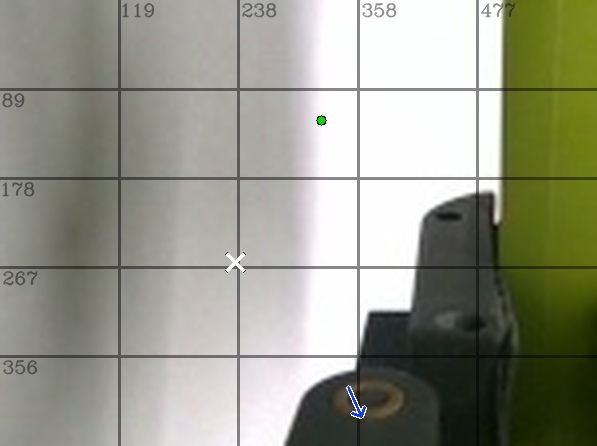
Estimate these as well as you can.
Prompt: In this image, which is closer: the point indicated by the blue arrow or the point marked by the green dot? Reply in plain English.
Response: The point indicated by the blue arrow.

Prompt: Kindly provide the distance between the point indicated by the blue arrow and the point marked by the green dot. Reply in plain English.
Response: It's about 0.175 meters.

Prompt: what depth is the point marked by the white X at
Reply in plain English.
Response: 0.201 meters.

